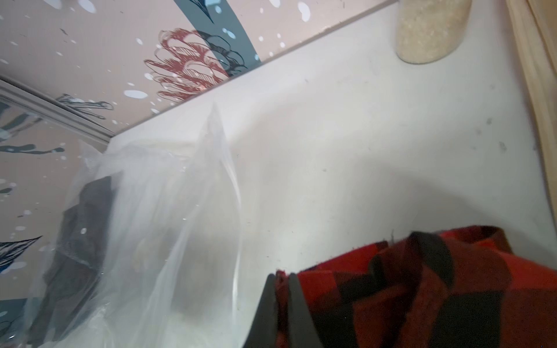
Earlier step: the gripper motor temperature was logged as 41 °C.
Operator: Tell me how far into the scene the surface at x=250, y=197 sits, measured from the camera. Use centimeters.
Robot: 27.0 cm
Operator: which one is more distant the surface at x=59, y=15 or the point at x=77, y=240
Robot: the point at x=77, y=240
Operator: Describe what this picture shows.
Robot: A gripper is at a white surface with some fabric, a clear plastic bag with something dark in it and a pale rounded object, next to a patterned wall.
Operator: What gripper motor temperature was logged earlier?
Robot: The logged gripper motor temperature was 41 °C.
Operator: Report the depth value at the surface at x=502, y=48. Use centimeters.
Robot: 18.9 cm
Operator: How do the surface at x=488, y=57 and the surface at x=52, y=50 compare, which is closer to the camera?
Robot: the surface at x=488, y=57
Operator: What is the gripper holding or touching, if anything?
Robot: The red and black checked fabric
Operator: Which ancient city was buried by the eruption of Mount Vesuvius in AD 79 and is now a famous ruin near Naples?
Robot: The city was Pompeii.
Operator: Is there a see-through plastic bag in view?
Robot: Yes, there is a see-through plastic bag on the left.
